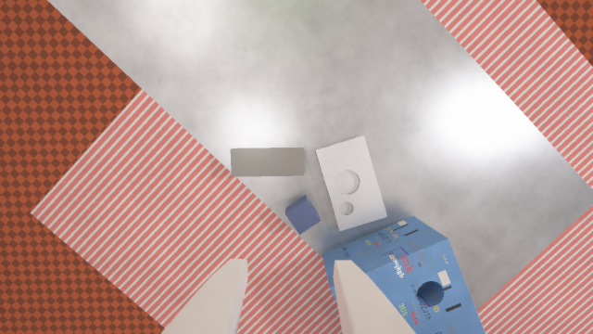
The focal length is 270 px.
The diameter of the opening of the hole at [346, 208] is 0.017 meters.
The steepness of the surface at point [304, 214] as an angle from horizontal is 0 degrees.
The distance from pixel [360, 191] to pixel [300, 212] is 0.076 meters.
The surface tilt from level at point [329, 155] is 0 degrees.
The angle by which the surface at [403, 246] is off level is 90 degrees.
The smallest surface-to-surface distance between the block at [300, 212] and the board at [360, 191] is 0.018 meters.
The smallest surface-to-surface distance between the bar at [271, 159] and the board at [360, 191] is 0.014 meters.
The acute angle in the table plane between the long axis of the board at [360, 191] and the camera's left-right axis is 73 degrees.
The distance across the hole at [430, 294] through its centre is 0.027 meters.
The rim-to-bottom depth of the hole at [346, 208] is 0.006 meters.
